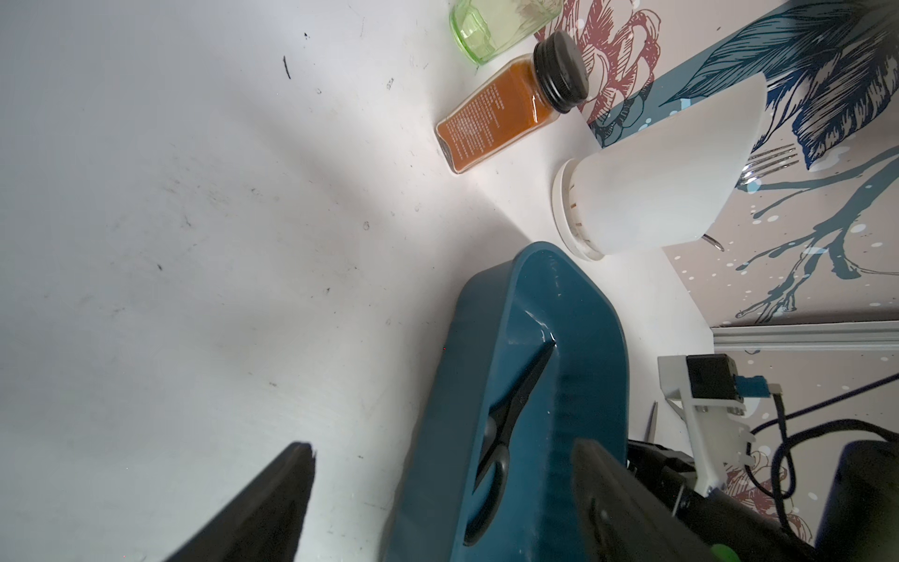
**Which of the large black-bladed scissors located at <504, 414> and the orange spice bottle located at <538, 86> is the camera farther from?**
The large black-bladed scissors.

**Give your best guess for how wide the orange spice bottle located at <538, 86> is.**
4.2 cm.

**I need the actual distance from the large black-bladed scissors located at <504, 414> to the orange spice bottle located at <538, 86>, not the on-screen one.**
21.7 cm.

